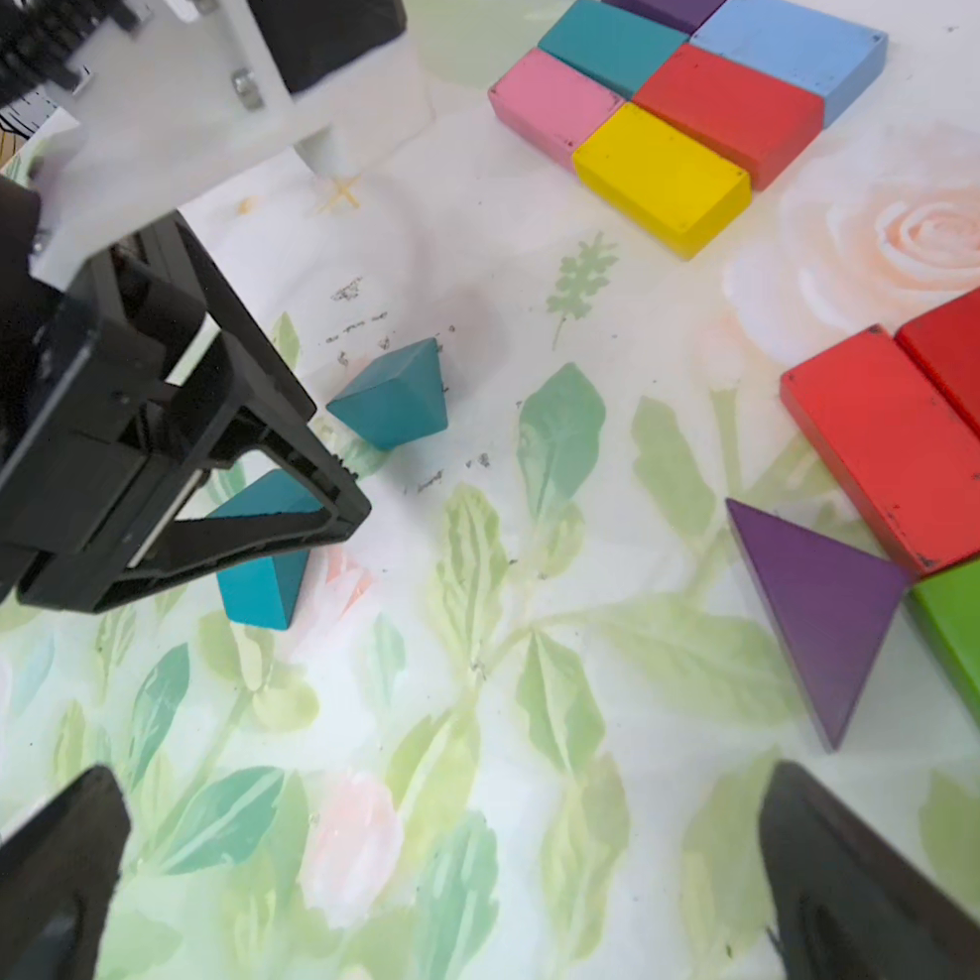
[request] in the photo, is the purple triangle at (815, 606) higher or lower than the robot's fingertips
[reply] Higher.
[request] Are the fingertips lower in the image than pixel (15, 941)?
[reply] No.
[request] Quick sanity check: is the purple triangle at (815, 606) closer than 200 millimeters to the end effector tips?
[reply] Yes.
